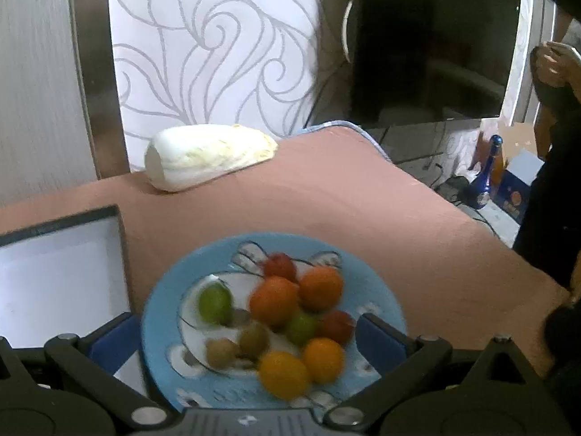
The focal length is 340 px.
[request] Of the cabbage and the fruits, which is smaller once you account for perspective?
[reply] fruits
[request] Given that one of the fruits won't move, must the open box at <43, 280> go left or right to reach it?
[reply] right
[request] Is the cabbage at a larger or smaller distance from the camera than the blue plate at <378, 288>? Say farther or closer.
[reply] farther
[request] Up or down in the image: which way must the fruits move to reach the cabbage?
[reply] up
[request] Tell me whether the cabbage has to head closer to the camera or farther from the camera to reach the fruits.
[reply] closer
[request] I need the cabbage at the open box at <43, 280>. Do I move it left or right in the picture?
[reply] left
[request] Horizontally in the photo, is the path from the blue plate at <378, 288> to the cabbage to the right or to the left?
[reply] left
